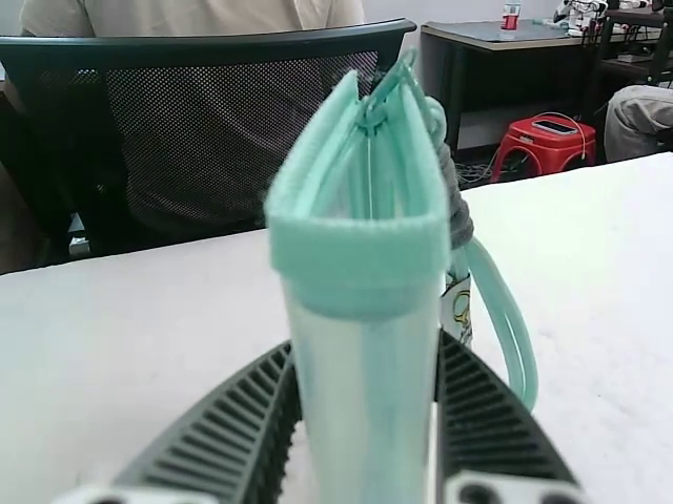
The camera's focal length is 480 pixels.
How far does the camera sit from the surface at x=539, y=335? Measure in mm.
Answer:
Approx. 364 mm
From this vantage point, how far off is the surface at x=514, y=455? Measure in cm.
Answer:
Approx. 8.7 cm
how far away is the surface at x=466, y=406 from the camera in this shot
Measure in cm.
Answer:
Approx. 10.1 cm
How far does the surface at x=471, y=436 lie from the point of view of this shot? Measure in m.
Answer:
Approx. 0.093 m
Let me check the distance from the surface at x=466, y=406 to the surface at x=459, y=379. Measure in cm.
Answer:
Approx. 0.9 cm
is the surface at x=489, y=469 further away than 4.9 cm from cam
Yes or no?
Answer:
Yes
